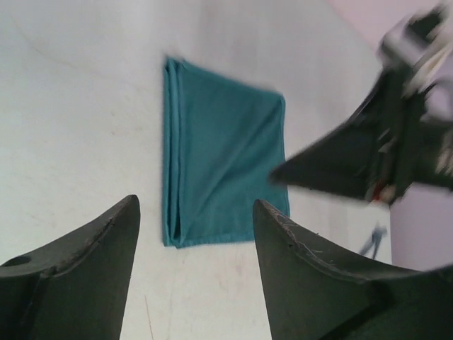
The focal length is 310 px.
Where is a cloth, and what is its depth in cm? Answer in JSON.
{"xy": [222, 115], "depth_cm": 43.7}
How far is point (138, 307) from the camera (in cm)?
33.0
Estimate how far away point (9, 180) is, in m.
0.27
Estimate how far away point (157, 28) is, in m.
0.39
